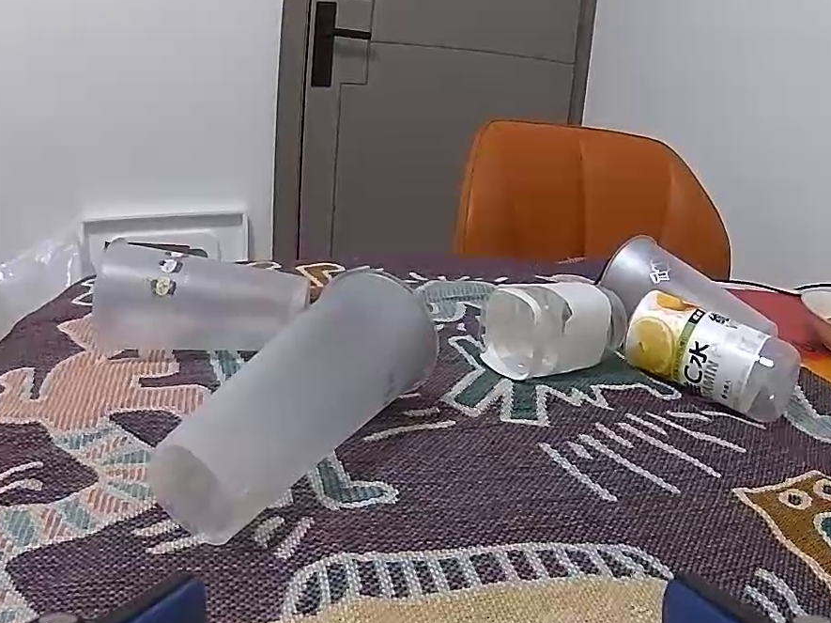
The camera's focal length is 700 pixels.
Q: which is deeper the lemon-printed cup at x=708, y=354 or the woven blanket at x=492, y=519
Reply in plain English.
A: Probably the lemon-printed cup.
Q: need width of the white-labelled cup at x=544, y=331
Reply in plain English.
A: Close to 2.6 in.
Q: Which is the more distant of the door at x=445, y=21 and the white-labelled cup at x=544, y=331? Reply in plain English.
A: I think the door.
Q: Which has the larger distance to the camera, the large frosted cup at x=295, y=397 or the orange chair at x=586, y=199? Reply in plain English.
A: The orange chair is deeper.
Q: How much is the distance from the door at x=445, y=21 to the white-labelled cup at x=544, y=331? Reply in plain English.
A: That's roughly 62.2 in.
